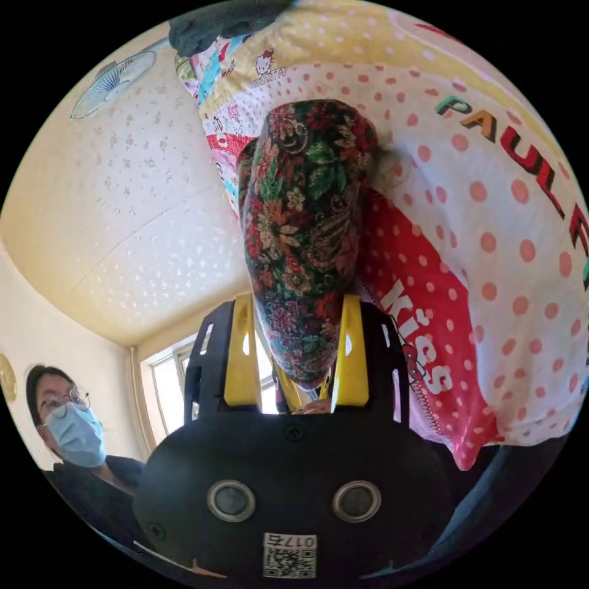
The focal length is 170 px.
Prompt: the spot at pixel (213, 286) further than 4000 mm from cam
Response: no

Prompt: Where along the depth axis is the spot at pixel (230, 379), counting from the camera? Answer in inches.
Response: 2.6 in

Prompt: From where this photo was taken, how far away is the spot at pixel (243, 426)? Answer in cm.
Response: 4.5 cm

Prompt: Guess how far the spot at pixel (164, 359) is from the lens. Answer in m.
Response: 1.993 m

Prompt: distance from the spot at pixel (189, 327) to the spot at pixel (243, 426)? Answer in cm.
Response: 238.7 cm

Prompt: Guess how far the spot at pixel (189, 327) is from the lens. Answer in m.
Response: 1.977 m

